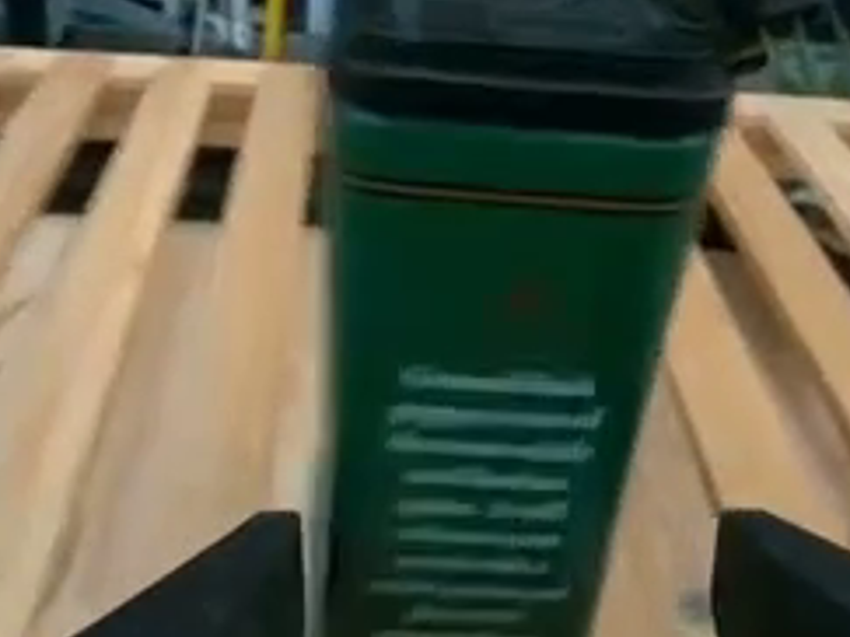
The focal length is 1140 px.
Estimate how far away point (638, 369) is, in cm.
9.3
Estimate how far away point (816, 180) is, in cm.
26.4
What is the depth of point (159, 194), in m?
0.230
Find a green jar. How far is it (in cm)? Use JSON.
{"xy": [526, 78], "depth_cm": 8.1}
